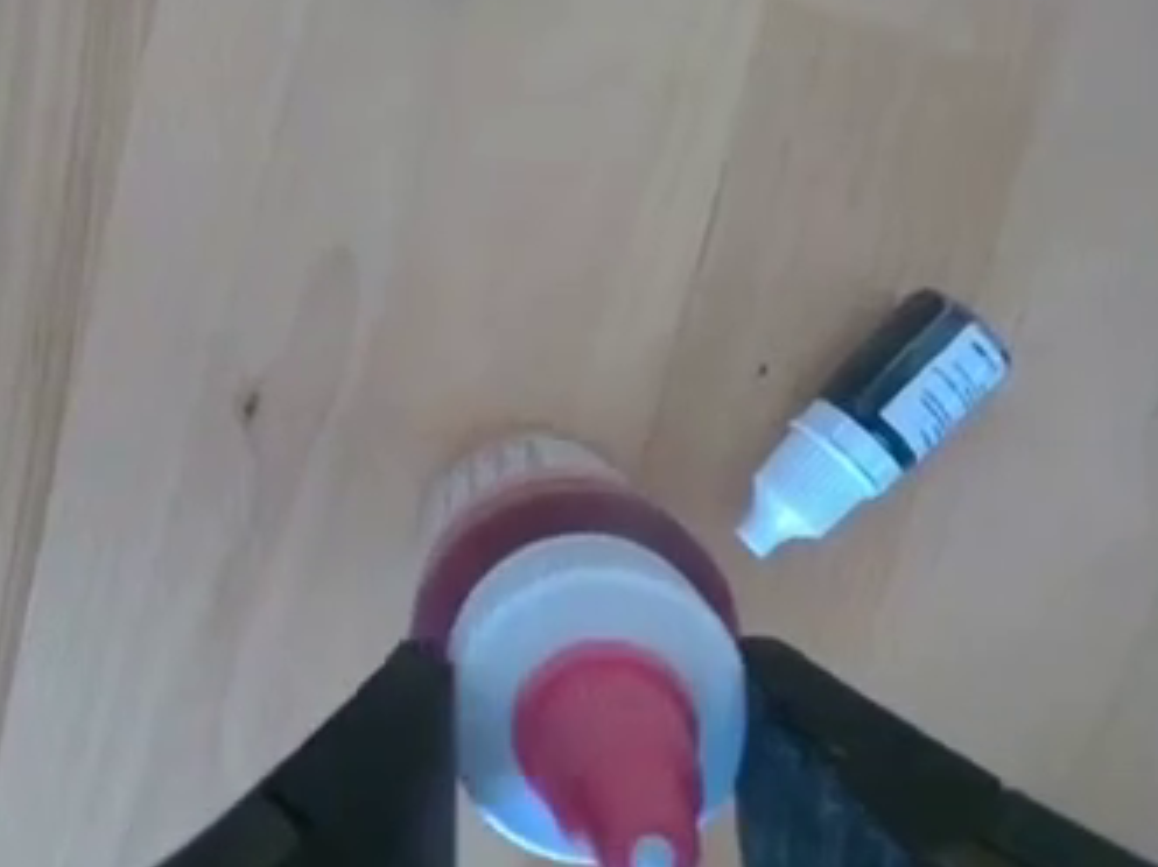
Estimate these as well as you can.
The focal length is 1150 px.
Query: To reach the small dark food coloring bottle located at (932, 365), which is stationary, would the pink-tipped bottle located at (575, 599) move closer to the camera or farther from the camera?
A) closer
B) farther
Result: B
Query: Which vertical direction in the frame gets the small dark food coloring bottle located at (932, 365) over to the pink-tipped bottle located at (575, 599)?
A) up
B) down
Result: B
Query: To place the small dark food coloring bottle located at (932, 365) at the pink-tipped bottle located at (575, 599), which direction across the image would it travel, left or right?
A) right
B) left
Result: B
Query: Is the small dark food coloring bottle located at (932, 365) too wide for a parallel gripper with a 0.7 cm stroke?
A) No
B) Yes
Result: B
